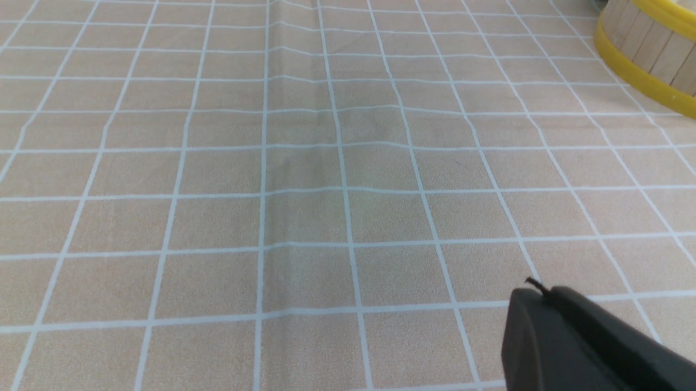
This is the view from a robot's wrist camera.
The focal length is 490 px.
For this image, is point column 206, row 150 less than 20cm away from the camera? (Y/N)
=> N
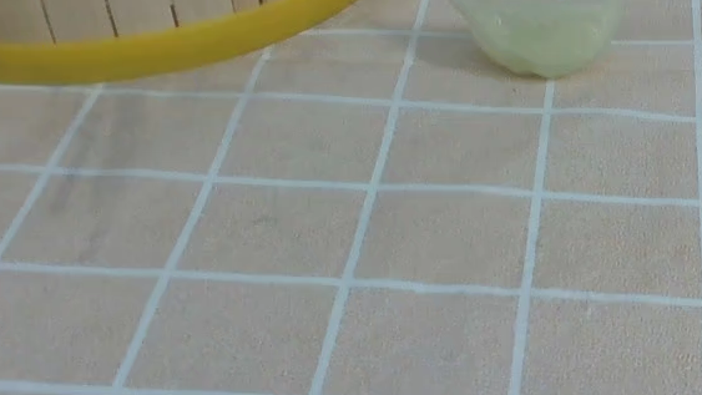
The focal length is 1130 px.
For this image, is point column 348, row 104 less than 20cm away from the camera? (Y/N)
=> N
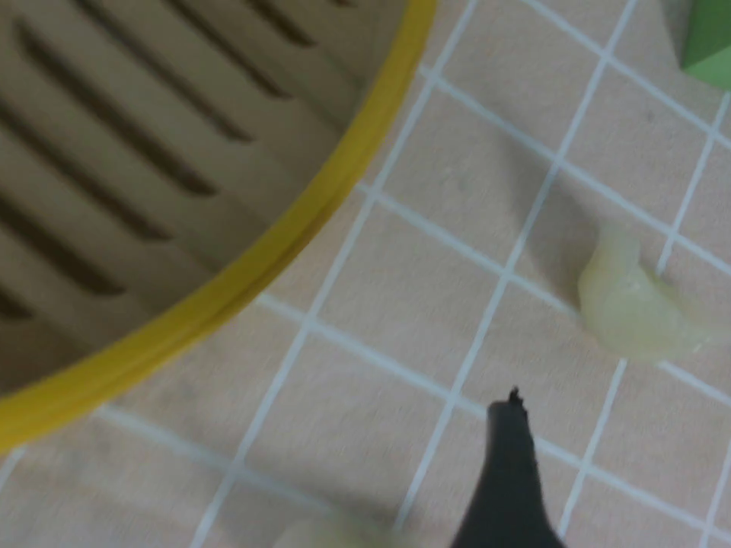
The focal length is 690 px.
For this image, is point column 515, row 437 less than 4.7cm away from the camera? (Y/N)
=> N
